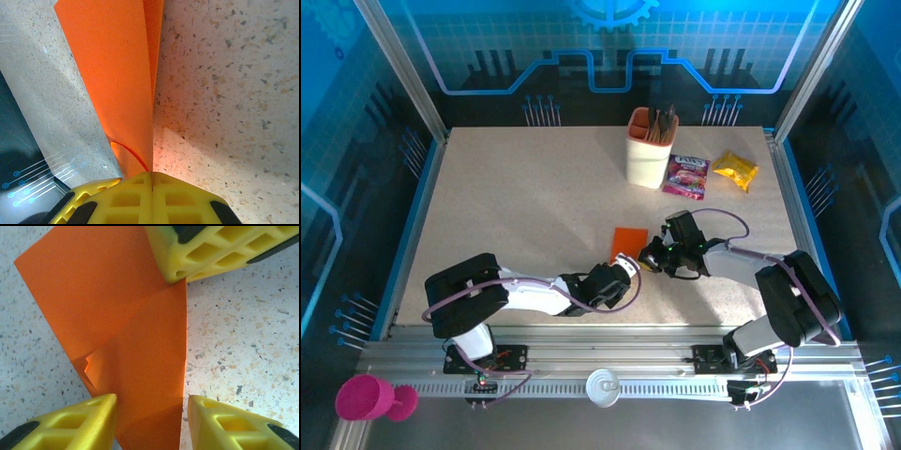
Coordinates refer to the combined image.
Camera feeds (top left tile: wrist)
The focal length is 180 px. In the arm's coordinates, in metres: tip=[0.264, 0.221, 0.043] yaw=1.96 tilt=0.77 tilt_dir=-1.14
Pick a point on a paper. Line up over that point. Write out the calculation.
Paper: pixel (117, 70)
Where the gripper would land: (191, 149)
Offset right in the picture ≈ -0.049 m
Offset up in the picture ≈ 0.045 m
Picture right, in the arm's axes = (cos(yaw), sin(yaw)) = (cos(1.96), sin(1.96)) = (-0.379, 0.925)
Picture up, in the arm's axes = (-sin(yaw), cos(yaw)) = (-0.925, -0.379)
Move = offset right · picture right + offset up · picture up = -0.049 · (-0.379, 0.925) + 0.045 · (-0.925, -0.379) = (-0.023, -0.062) m
Goal = tip + move = (0.264, 0.221) + (-0.023, -0.062) = (0.241, 0.159) m
Length of the move = √((-0.023)² + (-0.062)²) = 0.066 m
Lined up before the move (within 0.02 m)? 0.066 ≥ 0.02, so no
